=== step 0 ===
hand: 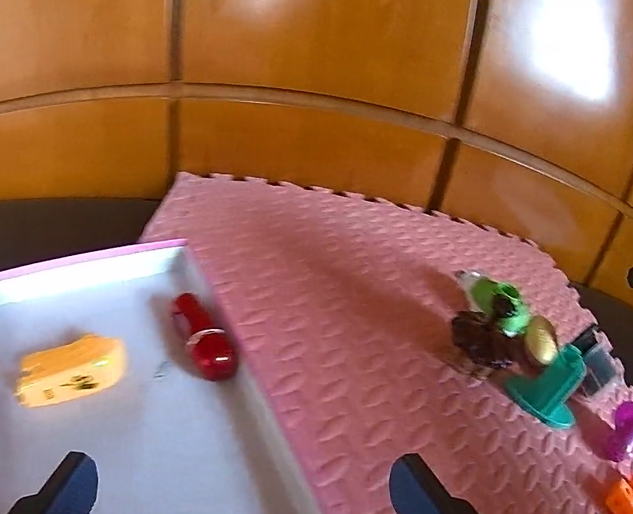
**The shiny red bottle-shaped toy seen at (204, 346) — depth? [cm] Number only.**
23.1

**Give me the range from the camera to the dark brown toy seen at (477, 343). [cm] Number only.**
29.0

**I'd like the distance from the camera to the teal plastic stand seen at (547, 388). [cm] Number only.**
27.4

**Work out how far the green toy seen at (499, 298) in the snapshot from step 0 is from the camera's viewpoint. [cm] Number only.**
28.9

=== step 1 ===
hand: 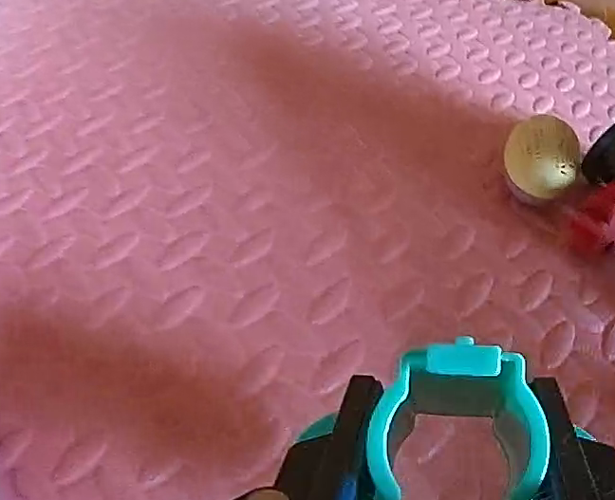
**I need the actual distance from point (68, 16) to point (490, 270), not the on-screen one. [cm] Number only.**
35.4

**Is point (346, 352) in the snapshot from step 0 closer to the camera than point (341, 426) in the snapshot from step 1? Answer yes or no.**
no

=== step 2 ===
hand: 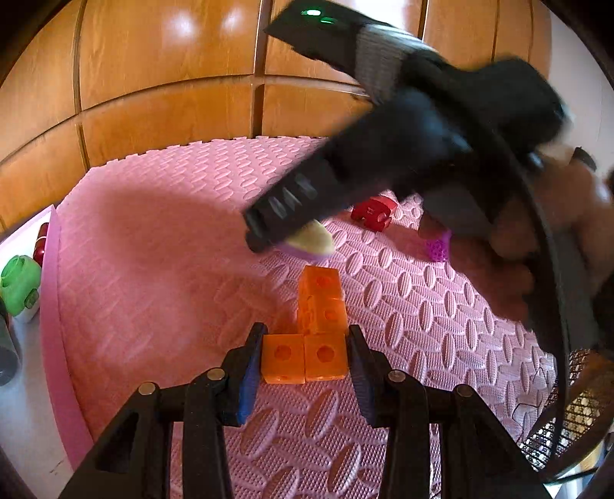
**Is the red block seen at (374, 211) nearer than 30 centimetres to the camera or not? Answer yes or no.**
yes

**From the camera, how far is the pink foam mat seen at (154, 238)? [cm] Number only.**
17.7

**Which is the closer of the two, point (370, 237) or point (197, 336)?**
point (197, 336)

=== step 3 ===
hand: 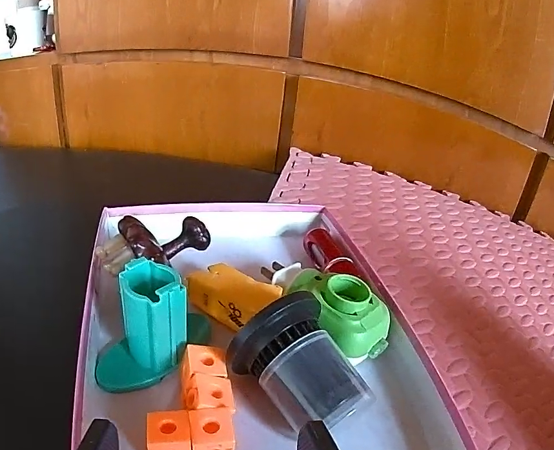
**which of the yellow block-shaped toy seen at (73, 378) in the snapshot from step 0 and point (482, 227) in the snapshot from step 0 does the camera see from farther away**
point (482, 227) in the snapshot from step 0

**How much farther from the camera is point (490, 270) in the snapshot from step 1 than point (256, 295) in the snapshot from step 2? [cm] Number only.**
10.9

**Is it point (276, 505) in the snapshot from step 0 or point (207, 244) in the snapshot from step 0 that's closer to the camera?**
point (276, 505) in the snapshot from step 0

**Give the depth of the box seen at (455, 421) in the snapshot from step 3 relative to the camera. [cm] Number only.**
17.8

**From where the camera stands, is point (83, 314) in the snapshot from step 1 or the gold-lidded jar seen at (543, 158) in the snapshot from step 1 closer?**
point (83, 314) in the snapshot from step 1

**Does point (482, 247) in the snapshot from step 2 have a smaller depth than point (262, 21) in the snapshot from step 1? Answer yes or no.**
yes

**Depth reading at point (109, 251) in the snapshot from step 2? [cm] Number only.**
15.7

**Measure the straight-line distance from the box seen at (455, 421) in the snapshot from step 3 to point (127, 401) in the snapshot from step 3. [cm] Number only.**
17.7

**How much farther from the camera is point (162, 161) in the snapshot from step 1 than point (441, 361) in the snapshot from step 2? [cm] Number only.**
16.5

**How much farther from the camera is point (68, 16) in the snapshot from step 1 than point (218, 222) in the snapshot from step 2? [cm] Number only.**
19.1

